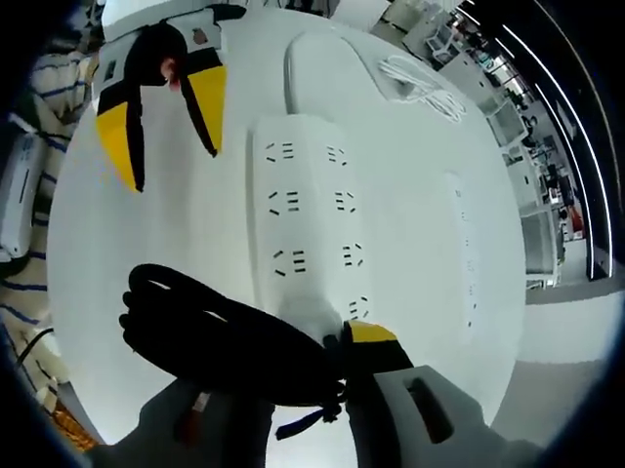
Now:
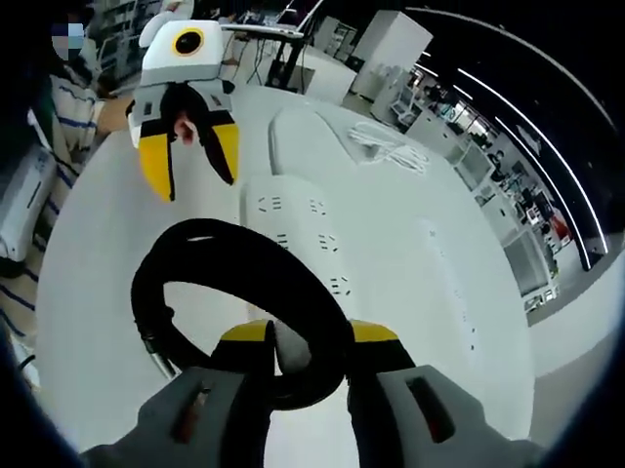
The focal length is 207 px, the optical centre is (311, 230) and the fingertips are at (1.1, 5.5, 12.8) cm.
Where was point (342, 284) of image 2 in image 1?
[355, 252]
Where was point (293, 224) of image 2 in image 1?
[306, 179]
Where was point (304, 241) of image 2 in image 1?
[317, 201]
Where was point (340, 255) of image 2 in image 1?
[357, 218]
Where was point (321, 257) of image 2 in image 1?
[336, 221]
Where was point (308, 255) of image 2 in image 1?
[320, 220]
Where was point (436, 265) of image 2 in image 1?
[455, 230]
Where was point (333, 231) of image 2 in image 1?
[352, 188]
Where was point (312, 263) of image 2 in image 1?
[324, 230]
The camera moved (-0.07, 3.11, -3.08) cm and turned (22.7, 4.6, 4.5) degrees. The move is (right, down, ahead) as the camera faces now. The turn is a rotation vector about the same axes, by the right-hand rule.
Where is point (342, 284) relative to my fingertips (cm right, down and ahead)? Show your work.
In image 1: (355, 252)
Lens distortion: small
With the camera's turn undone = (355, 252) rotated by (-22.7, -4.6, -4.5) degrees = (347, 339)
Disparity in y = 339 - 284 = 55 px
Pixels from centre = 339 - 230 = 109 px
Depth = (focal length * move down - pixels from centre * move ahead) / disparity = (207 * 3.11 - 109 * (-3.08)) / 55 = (643.77 - (-335.72)) / 55 = 979.49 / 55 = 17.8 cm
Right of the camera ~ 2.7 cm
Down from the camera ~ 4.8 cm
From the fingertips = (right, down, depth) - fingertips = (2.7, 4.8, 17.8) - (1.1, 5.5, 12.8) = (1.6, -0.7, 5.0) cm
Would closing now pinch that exact spot? no
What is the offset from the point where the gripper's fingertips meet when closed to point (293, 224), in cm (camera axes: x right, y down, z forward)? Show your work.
In image 1: (306, 179)
Lens distortion: small
With the camera's turn undone = (306, 179) rotated by (-22.7, -4.6, -4.5) degrees = (289, 263)
Disparity in y = 263 - 224 = 39 px
Pixels from centre = 263 - 230 = 33 px
Depth = (focal length * move down - pixels from centre * move ahead) / disparity = (207 * 3.11 - 33 * (-3.08)) / 39 = (643.77 - (-101.64)) / 39 = 745.41 / 39 = 19.1 cm
Right of the camera = (x - centre x) * depth / focal length = (293 - 311) * 19.1 / 207 = -1.7 cm
Down from the camera = (y - centre y) * depth / focal length = (224 - 230) * 19.1 / 207 = -0.6 cm
From the fingertips = (right, down, depth) - fingertips = (-1.7, -0.6, 19.1) - (1.1, 5.5, 12.8) = (-2.8, -6.1, 6.3) cm
Would closing now pinch that exact spot? no
